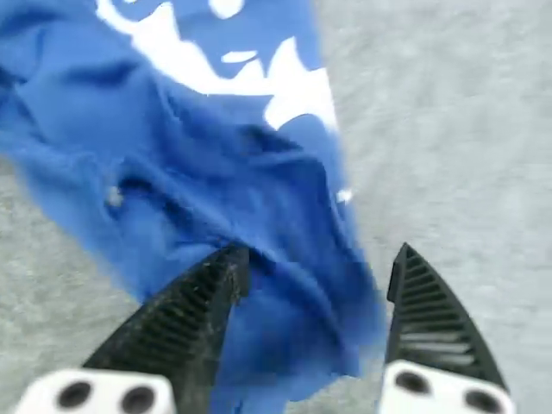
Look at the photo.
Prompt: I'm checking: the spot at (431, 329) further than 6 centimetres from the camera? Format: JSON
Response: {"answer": true}

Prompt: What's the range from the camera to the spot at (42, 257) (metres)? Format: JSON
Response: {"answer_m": 0.15}

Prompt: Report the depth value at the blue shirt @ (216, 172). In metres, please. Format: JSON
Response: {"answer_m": 0.15}

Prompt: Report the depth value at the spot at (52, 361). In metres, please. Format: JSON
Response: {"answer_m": 0.17}

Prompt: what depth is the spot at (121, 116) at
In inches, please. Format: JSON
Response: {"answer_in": 6}

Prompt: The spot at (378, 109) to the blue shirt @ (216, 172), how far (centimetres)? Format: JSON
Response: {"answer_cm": 8}

